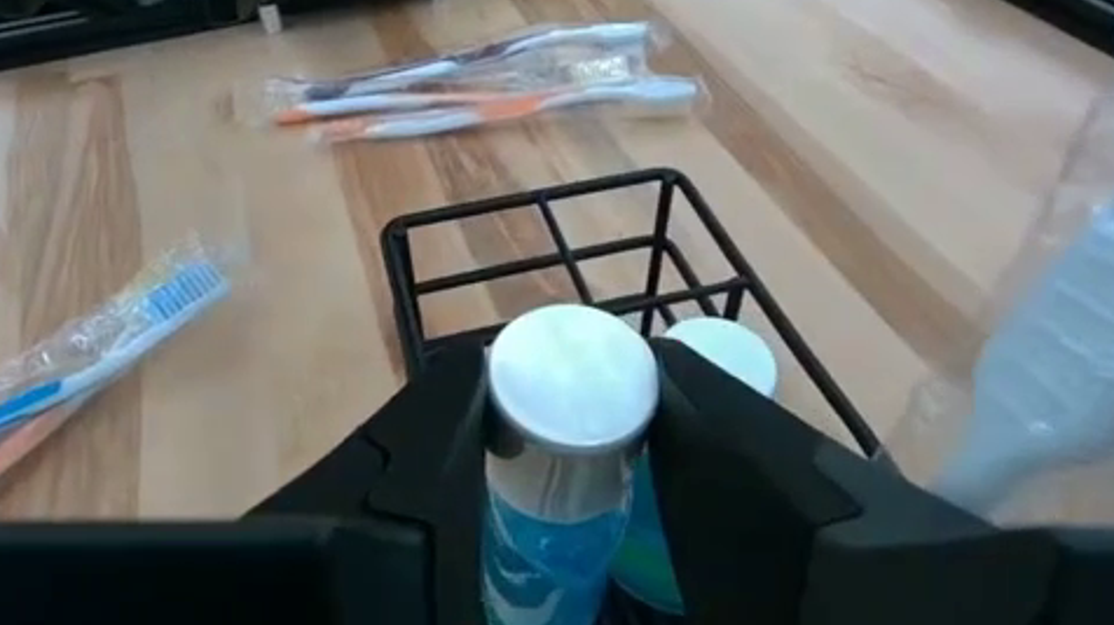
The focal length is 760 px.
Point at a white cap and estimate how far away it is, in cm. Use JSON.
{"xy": [731, 345], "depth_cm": 14.7}
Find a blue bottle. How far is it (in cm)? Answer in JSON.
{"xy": [574, 380], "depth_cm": 9.6}
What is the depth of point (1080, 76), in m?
0.39
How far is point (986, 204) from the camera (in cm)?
32.0
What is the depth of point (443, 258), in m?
0.31
